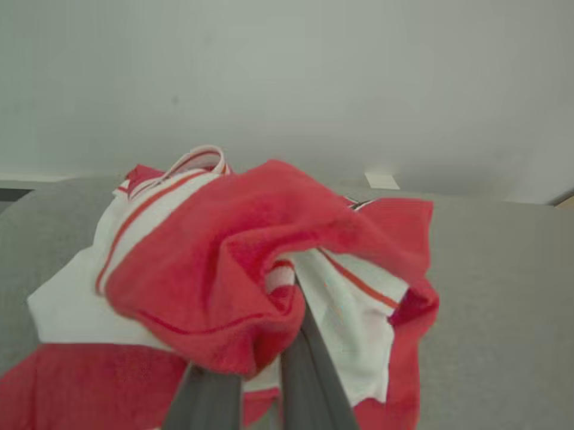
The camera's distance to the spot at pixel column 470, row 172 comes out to 58.8 cm.
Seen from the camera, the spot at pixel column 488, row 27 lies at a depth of 36.4 cm.
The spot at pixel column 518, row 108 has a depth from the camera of 47.2 cm.
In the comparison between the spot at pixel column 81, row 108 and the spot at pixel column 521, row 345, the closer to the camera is the spot at pixel column 521, row 345.
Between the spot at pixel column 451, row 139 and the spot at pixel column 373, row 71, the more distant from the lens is the spot at pixel column 451, row 139.
